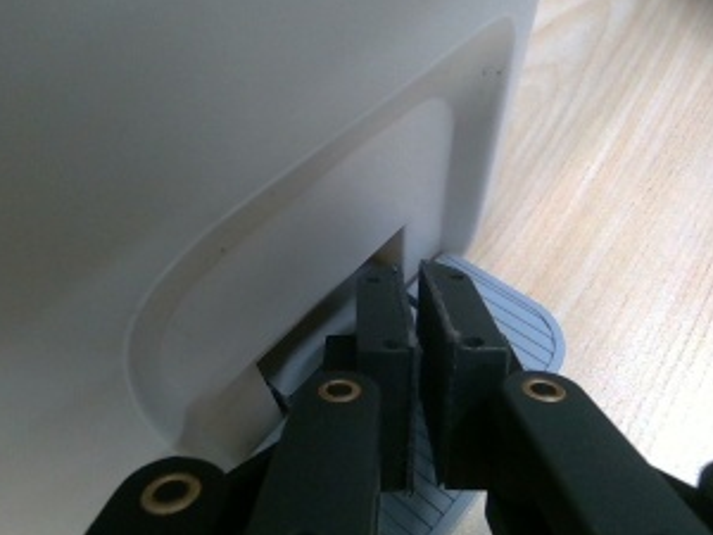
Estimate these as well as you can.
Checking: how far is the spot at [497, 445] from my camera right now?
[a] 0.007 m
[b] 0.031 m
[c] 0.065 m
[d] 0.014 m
c

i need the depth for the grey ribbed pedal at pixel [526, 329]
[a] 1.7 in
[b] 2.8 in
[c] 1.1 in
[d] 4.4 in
d

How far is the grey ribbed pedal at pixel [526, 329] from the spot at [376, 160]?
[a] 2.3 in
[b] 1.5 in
a

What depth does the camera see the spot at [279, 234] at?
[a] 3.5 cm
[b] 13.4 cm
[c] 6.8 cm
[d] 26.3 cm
c

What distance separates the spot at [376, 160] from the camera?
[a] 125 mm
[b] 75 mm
b

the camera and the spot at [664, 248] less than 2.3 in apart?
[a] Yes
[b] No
b

